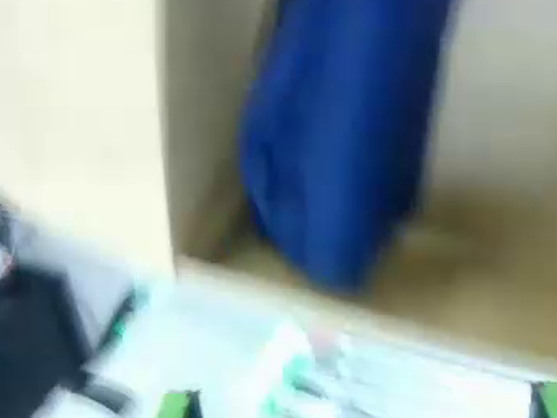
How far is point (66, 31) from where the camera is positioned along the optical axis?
0.249 metres

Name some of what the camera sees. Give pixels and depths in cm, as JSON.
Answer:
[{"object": "box", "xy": [43, 41], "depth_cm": 26.2}, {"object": "pouch", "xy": [360, 59], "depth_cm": 18.5}]

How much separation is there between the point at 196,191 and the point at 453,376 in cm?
34.0

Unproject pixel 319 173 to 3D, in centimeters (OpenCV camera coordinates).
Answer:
(1.5, -1.3, 21.4)

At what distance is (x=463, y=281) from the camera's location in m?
0.255

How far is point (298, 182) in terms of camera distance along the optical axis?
228mm

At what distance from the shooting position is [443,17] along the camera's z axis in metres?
0.185

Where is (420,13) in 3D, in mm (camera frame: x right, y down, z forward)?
(44, -63, 177)

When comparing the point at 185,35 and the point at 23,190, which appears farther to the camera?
the point at 23,190

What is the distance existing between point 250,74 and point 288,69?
0.068 metres

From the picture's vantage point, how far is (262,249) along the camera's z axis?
273 millimetres

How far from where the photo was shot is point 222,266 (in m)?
0.264

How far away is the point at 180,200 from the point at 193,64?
0.194ft

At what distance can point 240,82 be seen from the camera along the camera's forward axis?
10.78 inches

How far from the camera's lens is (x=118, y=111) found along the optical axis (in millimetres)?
246

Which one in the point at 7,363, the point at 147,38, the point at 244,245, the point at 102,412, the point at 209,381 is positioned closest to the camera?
the point at 147,38

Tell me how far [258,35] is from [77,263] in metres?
1.856

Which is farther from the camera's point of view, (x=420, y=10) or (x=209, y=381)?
(x=209, y=381)
